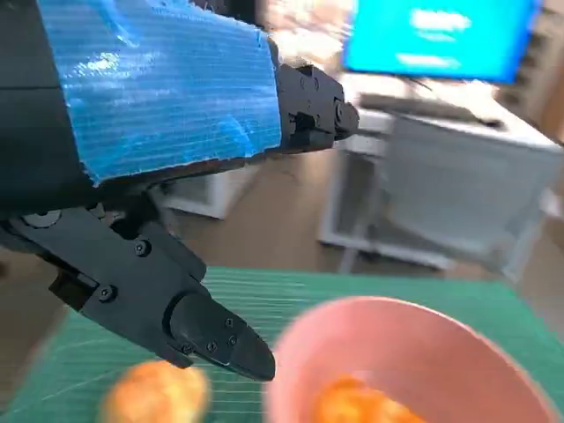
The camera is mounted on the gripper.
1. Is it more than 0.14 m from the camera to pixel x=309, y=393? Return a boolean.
True
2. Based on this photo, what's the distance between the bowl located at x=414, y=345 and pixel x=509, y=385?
Roughly 0.076 m
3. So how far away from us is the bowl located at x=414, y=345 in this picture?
Roughly 0.319 m
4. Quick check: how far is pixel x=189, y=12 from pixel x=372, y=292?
Roughly 0.463 m
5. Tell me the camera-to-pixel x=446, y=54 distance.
Roughly 1.022 m
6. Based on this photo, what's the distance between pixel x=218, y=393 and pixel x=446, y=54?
Roughly 1.100 m
